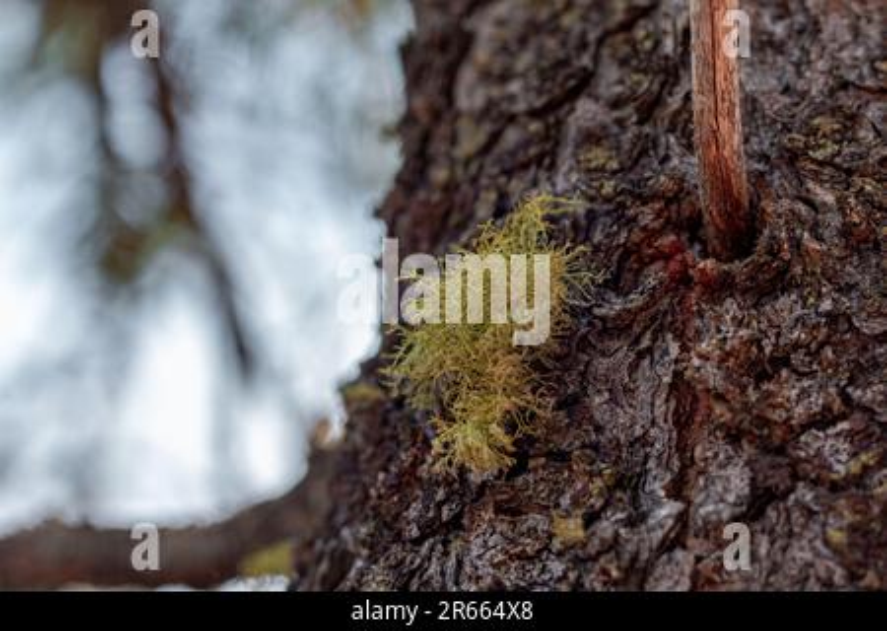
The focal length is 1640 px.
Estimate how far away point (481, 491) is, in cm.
41.4
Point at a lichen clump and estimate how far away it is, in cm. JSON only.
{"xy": [487, 351], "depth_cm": 41.8}
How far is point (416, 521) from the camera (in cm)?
42.4
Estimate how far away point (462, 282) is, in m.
0.420
